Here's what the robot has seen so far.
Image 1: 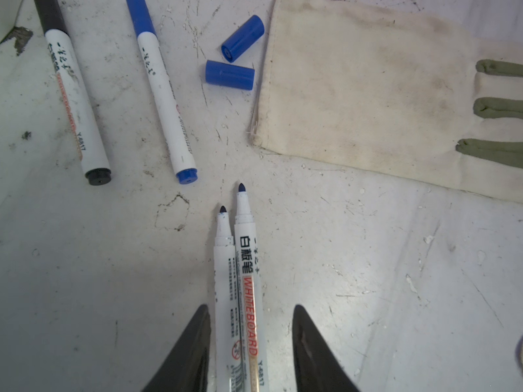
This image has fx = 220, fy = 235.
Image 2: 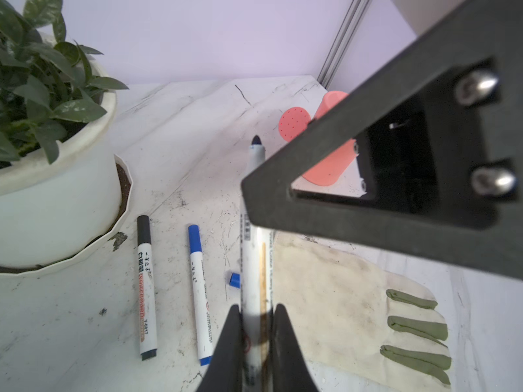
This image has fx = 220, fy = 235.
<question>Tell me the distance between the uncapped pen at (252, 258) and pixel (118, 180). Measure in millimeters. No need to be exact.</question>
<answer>approximately 237 millimetres</answer>
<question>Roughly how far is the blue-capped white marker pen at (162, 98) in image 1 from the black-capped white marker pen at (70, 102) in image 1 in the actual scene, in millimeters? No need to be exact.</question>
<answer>approximately 56 millimetres</answer>
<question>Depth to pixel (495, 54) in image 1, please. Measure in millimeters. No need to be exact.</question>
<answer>approximately 187 millimetres</answer>
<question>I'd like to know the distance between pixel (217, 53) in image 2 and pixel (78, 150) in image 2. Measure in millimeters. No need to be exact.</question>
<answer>approximately 398 millimetres</answer>
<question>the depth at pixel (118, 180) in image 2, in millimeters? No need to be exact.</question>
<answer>approximately 254 millimetres</answer>
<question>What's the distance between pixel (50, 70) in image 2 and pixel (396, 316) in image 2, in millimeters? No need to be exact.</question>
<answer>approximately 405 millimetres</answer>
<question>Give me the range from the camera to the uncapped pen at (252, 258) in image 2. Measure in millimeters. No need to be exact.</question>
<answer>approximately 86 millimetres</answer>
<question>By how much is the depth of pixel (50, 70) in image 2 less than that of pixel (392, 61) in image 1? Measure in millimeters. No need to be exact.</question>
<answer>45 millimetres</answer>
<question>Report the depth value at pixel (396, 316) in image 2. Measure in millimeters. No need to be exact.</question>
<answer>approximately 291 millimetres</answer>
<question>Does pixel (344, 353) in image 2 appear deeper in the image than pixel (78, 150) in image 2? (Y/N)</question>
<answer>Y</answer>
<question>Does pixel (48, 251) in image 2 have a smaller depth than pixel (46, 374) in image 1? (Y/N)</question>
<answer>N</answer>
